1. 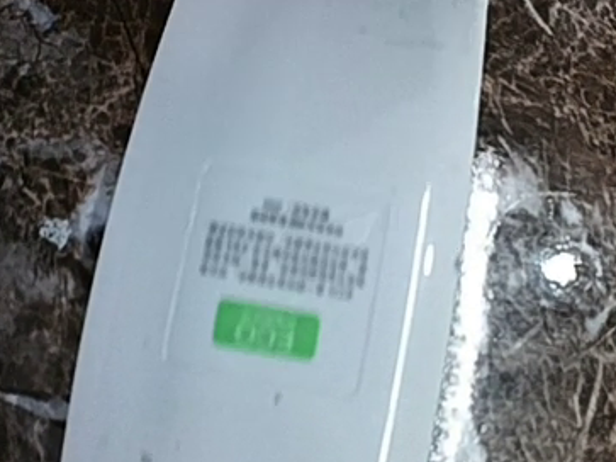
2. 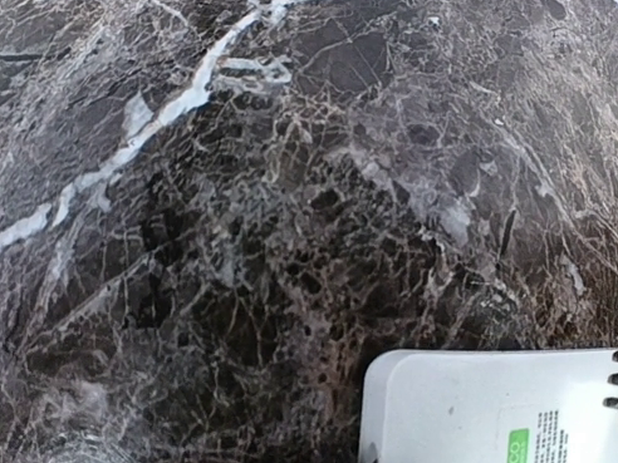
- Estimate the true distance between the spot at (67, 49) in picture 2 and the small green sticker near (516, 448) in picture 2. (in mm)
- The spot at (67, 49) in picture 2 and the small green sticker near (516, 448) in picture 2 are 170 mm apart.
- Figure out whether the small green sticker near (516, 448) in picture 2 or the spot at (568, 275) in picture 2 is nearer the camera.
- Of the small green sticker near (516, 448) in picture 2 and the spot at (568, 275) in picture 2, the one nearer the lens is the small green sticker near (516, 448) in picture 2.
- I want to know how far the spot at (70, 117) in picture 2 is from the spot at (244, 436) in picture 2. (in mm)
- The 3D distance between the spot at (70, 117) in picture 2 and the spot at (244, 436) in picture 2 comes to 98 mm.
